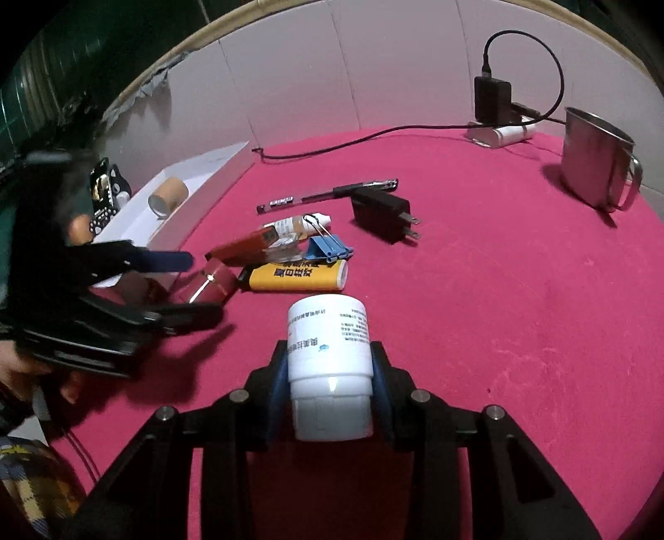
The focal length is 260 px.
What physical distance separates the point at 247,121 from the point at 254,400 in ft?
1.558

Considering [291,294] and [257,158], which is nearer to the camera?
[291,294]

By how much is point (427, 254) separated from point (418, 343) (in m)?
0.068

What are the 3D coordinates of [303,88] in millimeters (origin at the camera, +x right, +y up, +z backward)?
(-43, 315, -331)

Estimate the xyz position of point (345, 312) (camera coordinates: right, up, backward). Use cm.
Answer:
(0.6, -1.3, -10.3)

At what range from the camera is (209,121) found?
391 mm

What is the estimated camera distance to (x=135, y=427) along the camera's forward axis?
124mm

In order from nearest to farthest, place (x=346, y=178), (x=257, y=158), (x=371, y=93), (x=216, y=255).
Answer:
(x=216, y=255)
(x=346, y=178)
(x=371, y=93)
(x=257, y=158)

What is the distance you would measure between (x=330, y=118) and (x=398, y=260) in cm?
33.0

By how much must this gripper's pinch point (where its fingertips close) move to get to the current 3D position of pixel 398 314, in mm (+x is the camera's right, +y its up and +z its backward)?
(38, 17, -14)

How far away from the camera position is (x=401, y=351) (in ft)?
0.420

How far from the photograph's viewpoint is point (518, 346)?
0.107 metres

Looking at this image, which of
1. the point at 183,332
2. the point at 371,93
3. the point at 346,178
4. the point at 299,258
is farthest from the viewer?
the point at 371,93

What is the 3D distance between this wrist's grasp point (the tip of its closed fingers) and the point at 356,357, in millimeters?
36

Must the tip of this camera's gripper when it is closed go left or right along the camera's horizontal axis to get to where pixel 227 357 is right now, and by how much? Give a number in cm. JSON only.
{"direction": "left", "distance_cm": 6.8}

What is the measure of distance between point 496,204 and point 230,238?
25.6 centimetres

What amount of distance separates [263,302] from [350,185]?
13.9 cm

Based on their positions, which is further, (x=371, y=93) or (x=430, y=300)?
(x=371, y=93)

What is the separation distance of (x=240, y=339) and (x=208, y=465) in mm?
117

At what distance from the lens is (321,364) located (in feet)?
0.301

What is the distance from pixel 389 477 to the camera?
87mm

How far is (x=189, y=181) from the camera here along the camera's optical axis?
42.5cm

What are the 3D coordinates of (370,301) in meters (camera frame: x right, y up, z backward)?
(0.025, -0.013, -0.154)

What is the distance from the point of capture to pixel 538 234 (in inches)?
5.89

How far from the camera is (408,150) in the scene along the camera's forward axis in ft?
0.930

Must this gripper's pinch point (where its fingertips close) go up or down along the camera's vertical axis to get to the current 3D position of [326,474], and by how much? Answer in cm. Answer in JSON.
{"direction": "down", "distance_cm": 5.4}
